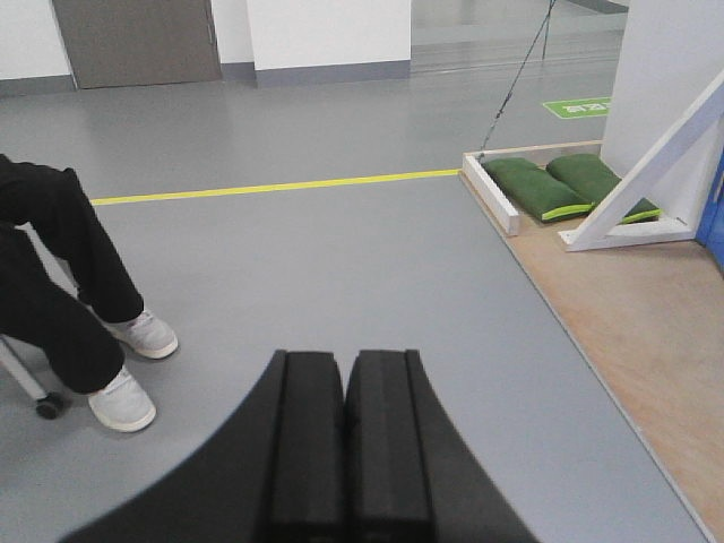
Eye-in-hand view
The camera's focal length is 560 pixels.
From the lens, the chair caster at (46, 404) is about 1.26 m away.
Out of the grey door at (131, 40) and point (603, 154), the one further from the camera is the grey door at (131, 40).
Checking point (77, 44) against point (487, 324), the one with less depth is point (487, 324).
The depth at point (236, 52) is 3.61 m.
